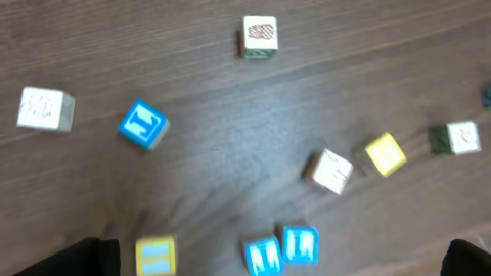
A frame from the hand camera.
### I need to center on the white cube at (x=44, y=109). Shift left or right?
left

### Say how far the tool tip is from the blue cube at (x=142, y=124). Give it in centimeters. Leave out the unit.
21.6

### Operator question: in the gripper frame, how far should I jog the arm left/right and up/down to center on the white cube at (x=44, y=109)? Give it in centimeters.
17.9 to the left, 2.3 down

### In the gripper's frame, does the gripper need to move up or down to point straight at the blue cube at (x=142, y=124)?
down

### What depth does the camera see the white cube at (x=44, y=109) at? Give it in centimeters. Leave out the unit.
26.5

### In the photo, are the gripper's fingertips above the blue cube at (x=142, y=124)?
no

